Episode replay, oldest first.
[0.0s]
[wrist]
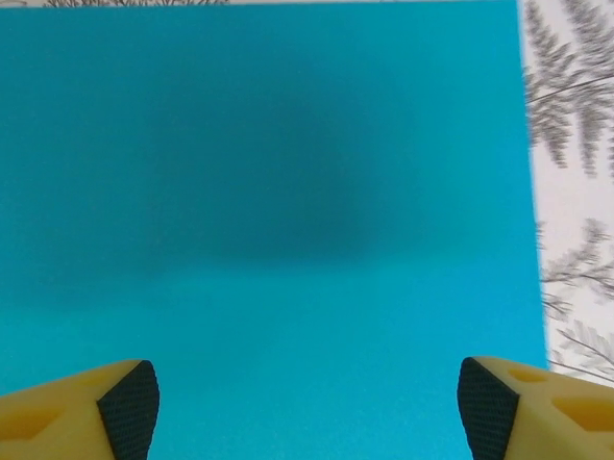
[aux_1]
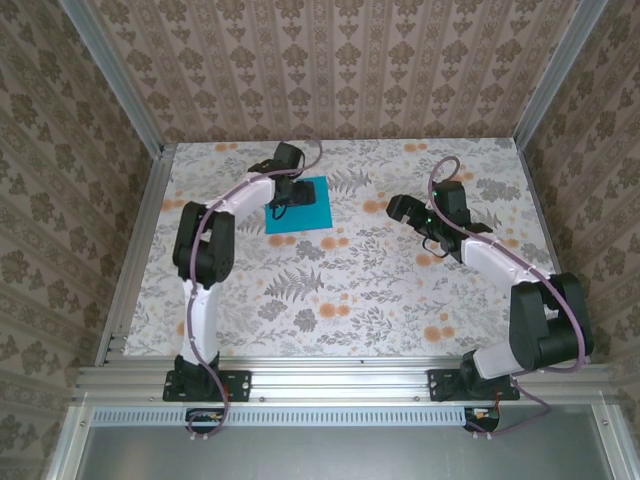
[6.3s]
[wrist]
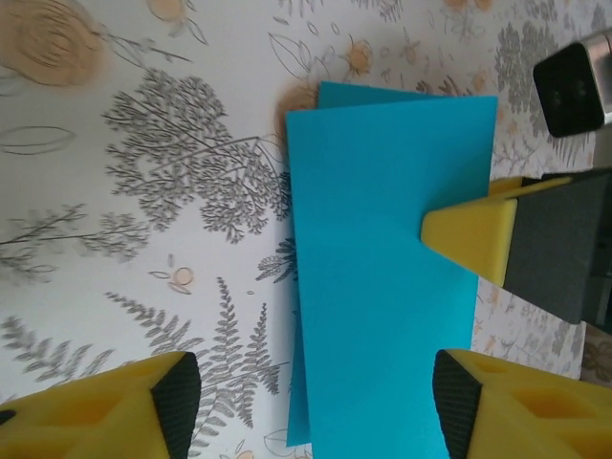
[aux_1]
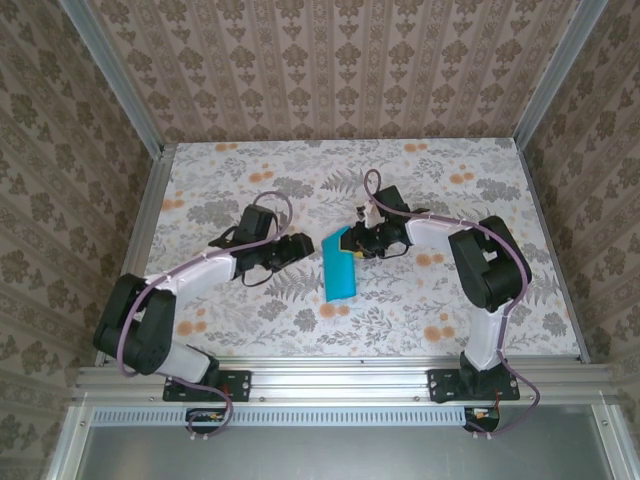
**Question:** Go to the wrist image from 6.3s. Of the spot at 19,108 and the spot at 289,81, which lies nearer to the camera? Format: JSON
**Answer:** {"result": "spot at 19,108"}

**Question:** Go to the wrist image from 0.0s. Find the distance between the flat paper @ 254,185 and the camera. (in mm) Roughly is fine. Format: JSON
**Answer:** {"result_mm": 131}

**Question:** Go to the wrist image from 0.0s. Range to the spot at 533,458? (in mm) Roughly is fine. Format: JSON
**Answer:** {"result_mm": 66}

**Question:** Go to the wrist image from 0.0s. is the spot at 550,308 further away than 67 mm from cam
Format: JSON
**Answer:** {"result": true}

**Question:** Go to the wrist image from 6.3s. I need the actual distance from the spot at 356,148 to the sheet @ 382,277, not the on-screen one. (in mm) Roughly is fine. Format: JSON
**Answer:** {"result_mm": 60}

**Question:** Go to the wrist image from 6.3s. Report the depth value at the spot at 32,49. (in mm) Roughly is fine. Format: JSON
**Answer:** {"result_mm": 112}

